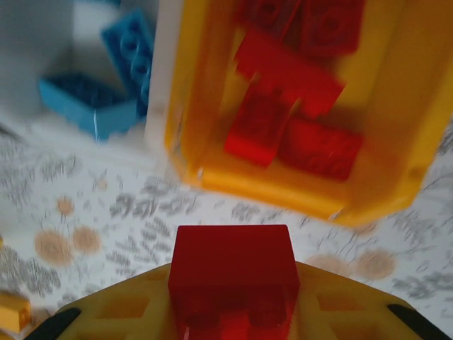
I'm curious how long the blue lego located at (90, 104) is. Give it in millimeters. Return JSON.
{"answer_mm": 68}
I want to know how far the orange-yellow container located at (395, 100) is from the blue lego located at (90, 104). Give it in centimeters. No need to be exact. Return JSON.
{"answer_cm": 18}
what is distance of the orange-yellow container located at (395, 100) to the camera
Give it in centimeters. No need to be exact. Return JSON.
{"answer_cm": 15}
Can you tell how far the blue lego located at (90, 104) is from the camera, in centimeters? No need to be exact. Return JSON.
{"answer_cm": 17}
